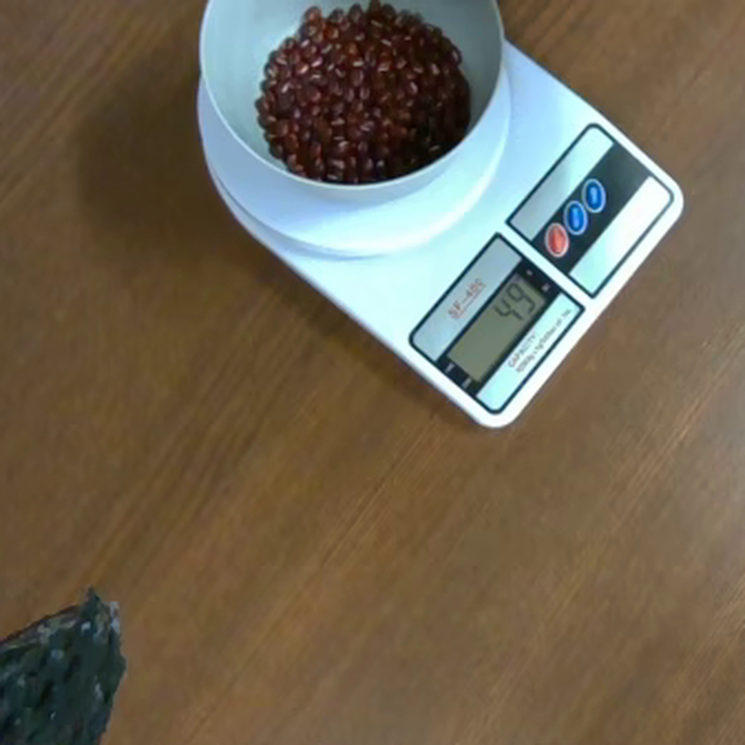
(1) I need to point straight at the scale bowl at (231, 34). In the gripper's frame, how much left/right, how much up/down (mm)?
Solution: left: 97 mm, up: 78 mm
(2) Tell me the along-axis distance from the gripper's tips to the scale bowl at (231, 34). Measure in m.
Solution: 0.258 m
